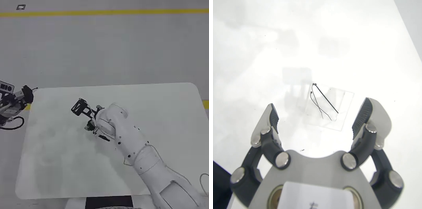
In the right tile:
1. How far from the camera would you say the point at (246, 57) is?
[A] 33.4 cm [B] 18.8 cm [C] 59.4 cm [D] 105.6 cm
B
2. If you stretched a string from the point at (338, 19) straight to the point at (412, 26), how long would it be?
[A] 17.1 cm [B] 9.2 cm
A
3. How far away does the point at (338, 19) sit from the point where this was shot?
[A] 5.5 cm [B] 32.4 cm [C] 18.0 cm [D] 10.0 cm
C
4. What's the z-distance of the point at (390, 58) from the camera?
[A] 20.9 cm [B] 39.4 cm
A
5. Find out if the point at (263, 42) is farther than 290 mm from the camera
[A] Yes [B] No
B
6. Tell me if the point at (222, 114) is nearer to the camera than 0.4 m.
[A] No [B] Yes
B
